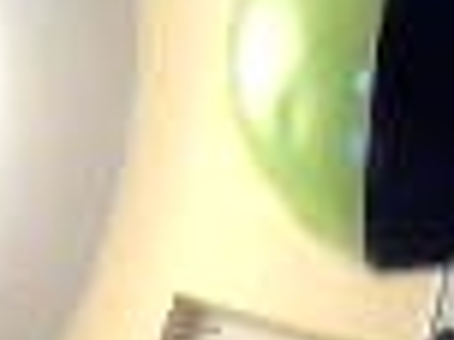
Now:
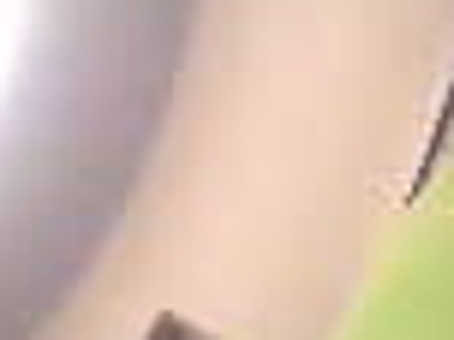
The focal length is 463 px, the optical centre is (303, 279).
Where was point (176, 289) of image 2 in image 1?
[184, 273]
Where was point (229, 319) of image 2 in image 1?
[241, 289]
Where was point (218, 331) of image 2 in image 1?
[232, 302]
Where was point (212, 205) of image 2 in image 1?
[200, 183]
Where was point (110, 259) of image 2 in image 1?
[114, 257]
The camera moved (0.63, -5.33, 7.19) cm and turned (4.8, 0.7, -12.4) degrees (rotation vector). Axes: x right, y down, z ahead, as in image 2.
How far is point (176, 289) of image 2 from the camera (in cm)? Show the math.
In image 1: (184, 273)
Lens distortion: small
With the camera's turn undone = (184, 273) rotated by (-4.8, -0.7, 12.4) degrees = (178, 285)
Shift in y = 285 - 289 = -4 px, too small to triangulate
Estimated depth ≈ 379.7 cm
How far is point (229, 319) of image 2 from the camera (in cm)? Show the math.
In image 1: (241, 289)
Lens distortion: small
With the camera's turn undone = (241, 289) rotated by (-4.8, -0.7, 12.4) degrees = (230, 313)
Shift in y = 313 - 319 = -6 px, too small to triangulate
Estimated depth ≈ 371.9 cm
